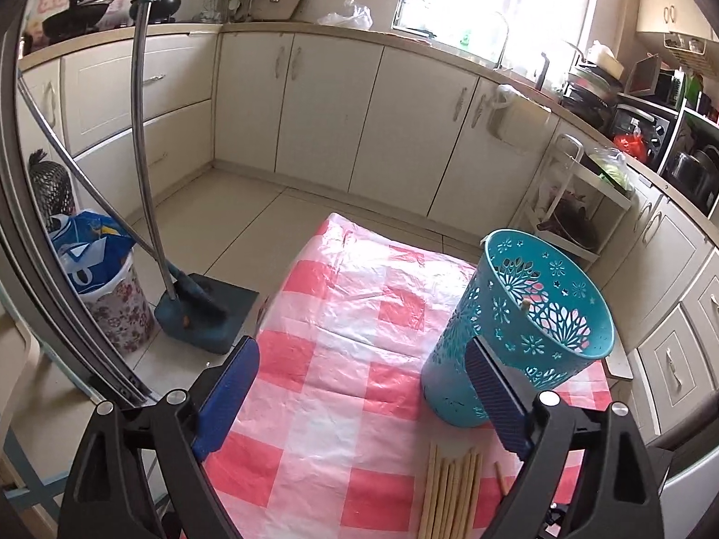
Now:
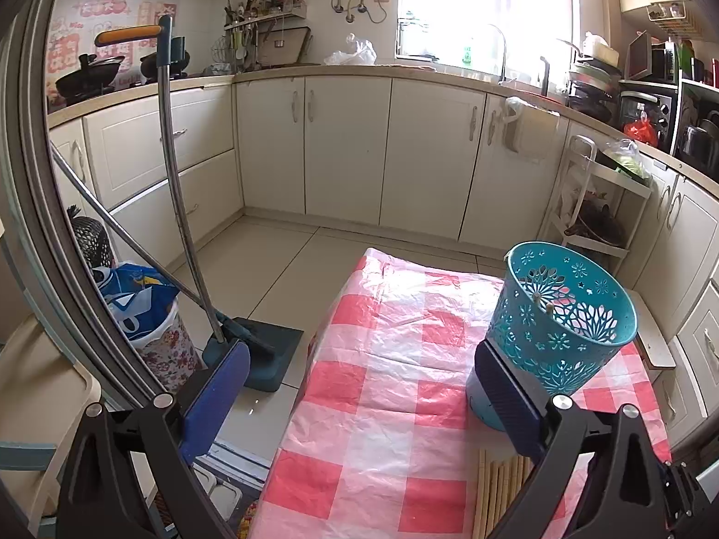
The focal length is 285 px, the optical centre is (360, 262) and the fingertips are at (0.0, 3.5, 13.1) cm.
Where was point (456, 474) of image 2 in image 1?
[404, 468]
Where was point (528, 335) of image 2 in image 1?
[498, 332]
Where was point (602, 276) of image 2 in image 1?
[581, 279]
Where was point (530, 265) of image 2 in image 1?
[506, 255]
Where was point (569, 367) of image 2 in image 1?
[539, 373]
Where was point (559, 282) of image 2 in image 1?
[533, 277]
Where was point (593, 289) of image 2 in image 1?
[569, 291]
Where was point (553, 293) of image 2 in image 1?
[525, 287]
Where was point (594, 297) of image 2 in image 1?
[568, 299]
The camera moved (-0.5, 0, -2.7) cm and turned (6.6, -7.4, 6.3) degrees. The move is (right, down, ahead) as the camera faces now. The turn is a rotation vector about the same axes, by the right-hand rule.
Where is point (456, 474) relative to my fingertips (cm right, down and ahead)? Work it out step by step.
Same point in image 1: (404, 468)
Lens distortion: too large to triangulate
Depth ≈ 19.5 cm
Right of the camera ≈ 8.8 cm
Down from the camera ≈ 19.4 cm
From the fingertips = (right, down, depth) - fingertips = (8.8, 19.4, 19.5) - (0.0, 3.5, 13.1) = (8.8, 15.9, 6.4) cm
Between the fingers? no
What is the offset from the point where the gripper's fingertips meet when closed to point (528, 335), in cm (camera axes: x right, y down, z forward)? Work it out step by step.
Same point in image 1: (498, 332)
Lens distortion: too large to triangulate
Depth ≈ 17.2 cm
Right of the camera ≈ 11.9 cm
Down from the camera ≈ 5.2 cm
From the fingertips = (right, down, depth) - fingertips = (11.9, 5.2, 17.2) - (0.0, 3.5, 13.1) = (11.9, 1.7, 4.1) cm
Between the fingers? no
